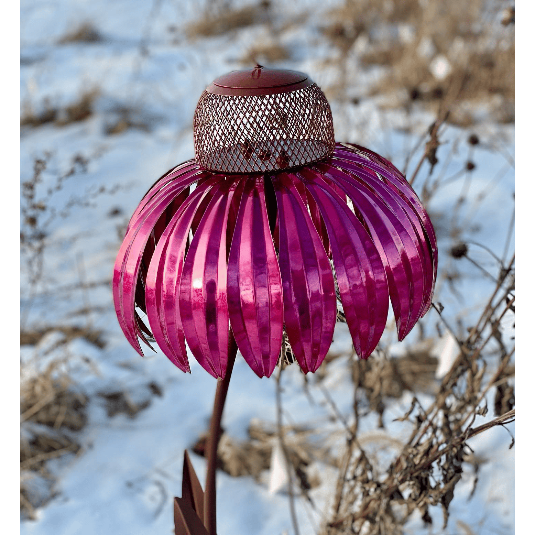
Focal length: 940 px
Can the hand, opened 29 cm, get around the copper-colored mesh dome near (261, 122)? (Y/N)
Y.
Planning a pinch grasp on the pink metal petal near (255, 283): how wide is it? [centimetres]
5.0 cm wide.
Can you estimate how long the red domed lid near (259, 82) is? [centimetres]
Approximately 10.5 cm.
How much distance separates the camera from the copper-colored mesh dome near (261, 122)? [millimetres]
Somewhere near 922 mm.
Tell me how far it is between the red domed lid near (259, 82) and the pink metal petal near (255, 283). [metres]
Close to 0.210 m.
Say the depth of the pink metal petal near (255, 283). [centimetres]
86.2 cm, roughly.
